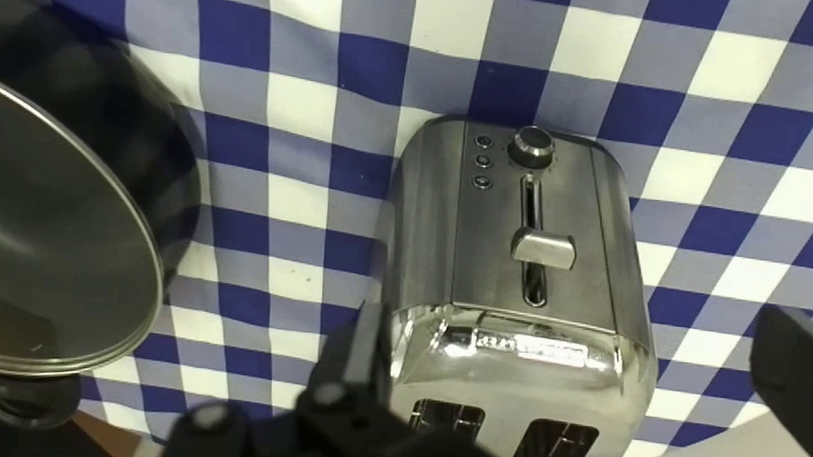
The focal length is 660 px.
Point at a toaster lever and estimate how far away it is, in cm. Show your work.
Location: (546, 249)
Endpoints: (511, 242), (575, 254)
Size in pixels = sqrt((575 - 511)**2 + (254 - 242)**2) = 65 px
True size ~ 3.0 cm
Distance = focal length * true size / size in pixels = 660 * 3.0 / 65 = 30.5 cm
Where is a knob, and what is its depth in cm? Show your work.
Location: (530, 147)
Endpoints: (512, 138), (552, 156)
Size in pixels = sqrt((552 - 512)**2 + (156 - 138)**2) = 44 px
True size ~ 2.5 cm
Distance = focal length * true size / size in pixels = 660 * 2.5 / 44 = 37.5 cm
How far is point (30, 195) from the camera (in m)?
0.46
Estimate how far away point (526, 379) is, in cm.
31.1
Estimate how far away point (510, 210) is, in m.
0.36
